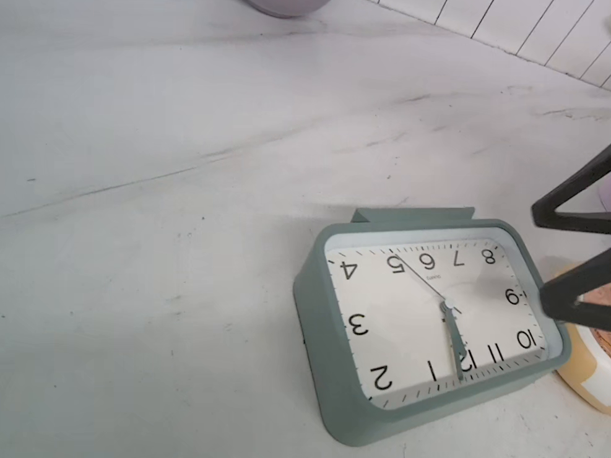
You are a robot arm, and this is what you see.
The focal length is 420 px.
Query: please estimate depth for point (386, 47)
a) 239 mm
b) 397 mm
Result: b
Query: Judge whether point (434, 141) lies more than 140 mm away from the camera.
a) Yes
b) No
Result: a
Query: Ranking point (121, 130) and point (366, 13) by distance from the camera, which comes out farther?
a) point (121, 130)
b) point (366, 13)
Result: b
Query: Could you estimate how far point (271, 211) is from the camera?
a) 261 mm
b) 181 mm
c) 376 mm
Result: a
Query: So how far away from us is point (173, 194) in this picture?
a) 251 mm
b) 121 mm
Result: a
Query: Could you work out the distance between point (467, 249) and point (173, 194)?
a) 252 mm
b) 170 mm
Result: b
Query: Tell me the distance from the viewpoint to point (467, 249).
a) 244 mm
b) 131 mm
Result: a
